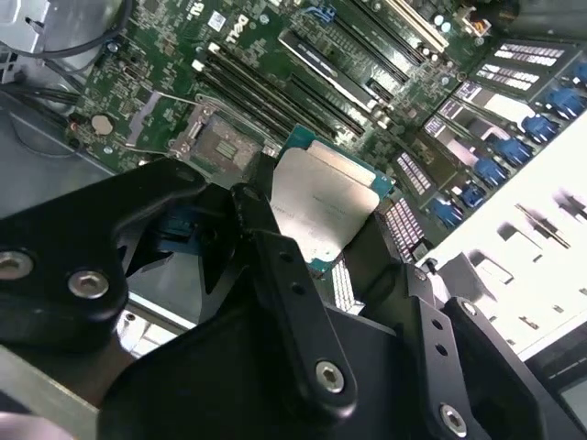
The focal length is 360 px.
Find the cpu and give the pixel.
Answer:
(324, 201)

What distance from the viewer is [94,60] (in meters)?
0.34

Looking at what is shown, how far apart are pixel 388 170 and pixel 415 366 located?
32.6 cm

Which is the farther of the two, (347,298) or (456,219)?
(347,298)

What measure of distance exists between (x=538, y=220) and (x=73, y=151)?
1.717 ft

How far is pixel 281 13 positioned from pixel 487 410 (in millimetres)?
326

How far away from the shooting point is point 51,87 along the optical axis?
36.5cm

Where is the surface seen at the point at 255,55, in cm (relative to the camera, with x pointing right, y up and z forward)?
(-3.4, 15.0, 33.3)

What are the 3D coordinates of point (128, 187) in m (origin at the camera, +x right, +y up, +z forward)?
(-0.040, 0.008, 0.089)

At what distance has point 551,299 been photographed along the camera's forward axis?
1.608 feet

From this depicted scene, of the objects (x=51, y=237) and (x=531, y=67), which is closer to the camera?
(x=51, y=237)

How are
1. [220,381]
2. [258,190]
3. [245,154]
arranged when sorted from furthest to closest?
[245,154]
[258,190]
[220,381]

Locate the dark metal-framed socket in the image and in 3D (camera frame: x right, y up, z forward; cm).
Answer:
(219, 145), at (-7.4, 7.5, 37.2)

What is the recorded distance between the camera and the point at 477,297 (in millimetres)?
304

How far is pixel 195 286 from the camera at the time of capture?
340mm

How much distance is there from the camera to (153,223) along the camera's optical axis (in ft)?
0.32

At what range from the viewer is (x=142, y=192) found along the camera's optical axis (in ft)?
0.29

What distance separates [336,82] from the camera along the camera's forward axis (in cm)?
27.7
